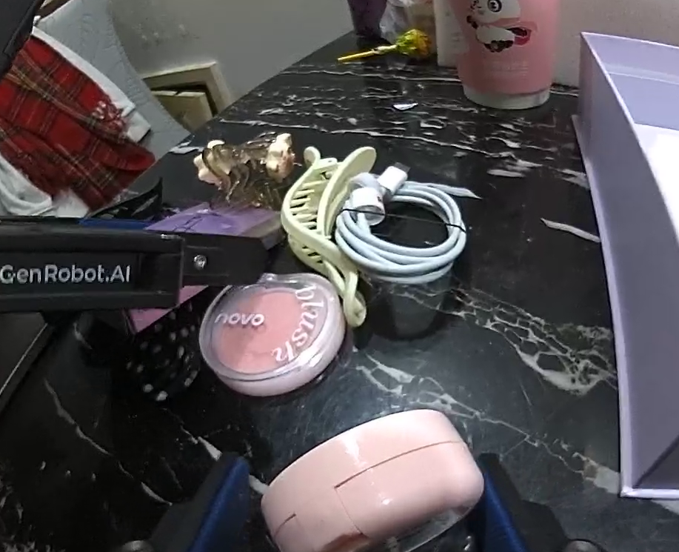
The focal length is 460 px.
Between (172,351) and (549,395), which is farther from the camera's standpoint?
(172,351)

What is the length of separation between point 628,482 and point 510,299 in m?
0.079

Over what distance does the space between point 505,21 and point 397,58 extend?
0.157 metres

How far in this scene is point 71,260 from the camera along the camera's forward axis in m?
0.097

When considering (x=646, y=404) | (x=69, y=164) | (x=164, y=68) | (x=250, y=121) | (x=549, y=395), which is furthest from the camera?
(x=164, y=68)

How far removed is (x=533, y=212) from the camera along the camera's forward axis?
19.0 cm

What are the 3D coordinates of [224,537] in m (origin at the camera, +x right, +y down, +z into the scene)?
(-0.027, 0.058, 0.088)

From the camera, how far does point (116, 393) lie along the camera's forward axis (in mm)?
172

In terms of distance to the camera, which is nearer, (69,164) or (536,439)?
(536,439)

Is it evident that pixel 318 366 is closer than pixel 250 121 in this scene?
Yes

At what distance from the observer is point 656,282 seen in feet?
0.344

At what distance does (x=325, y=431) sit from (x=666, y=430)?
0.101 metres

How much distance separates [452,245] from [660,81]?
0.588 ft

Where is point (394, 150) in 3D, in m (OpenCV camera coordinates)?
(0.030, -0.071, 0.249)

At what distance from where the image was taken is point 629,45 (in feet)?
0.631

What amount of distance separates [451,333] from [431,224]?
59 mm

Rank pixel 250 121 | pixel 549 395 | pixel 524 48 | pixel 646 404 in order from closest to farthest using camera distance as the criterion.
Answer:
pixel 646 404
pixel 549 395
pixel 524 48
pixel 250 121

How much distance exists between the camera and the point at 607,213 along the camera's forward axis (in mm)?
168

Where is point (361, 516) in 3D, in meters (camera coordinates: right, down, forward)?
(0.004, 0.044, 0.075)

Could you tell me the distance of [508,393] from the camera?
5.29 inches

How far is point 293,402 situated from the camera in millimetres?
150

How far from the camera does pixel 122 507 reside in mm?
134

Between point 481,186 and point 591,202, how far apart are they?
0.053 m
